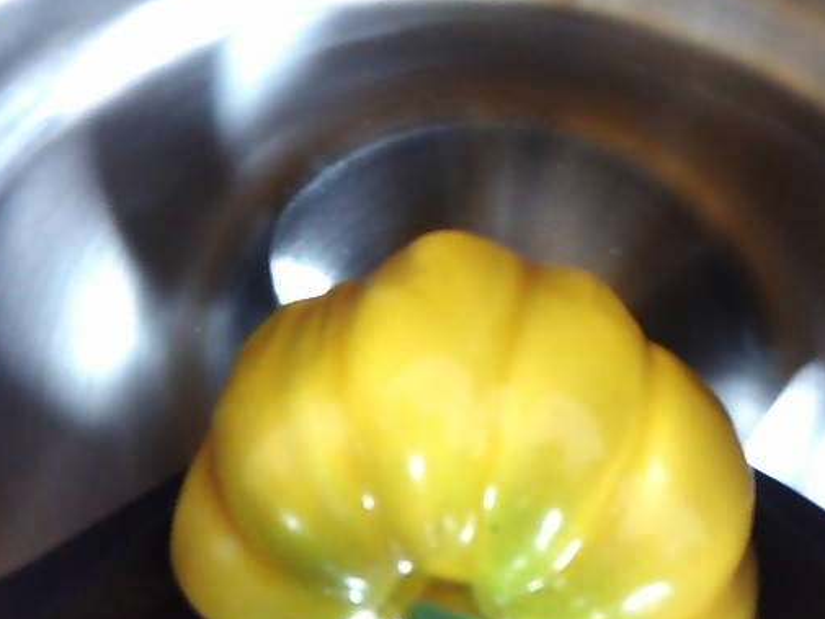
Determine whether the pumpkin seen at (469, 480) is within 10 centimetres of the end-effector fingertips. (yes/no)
yes
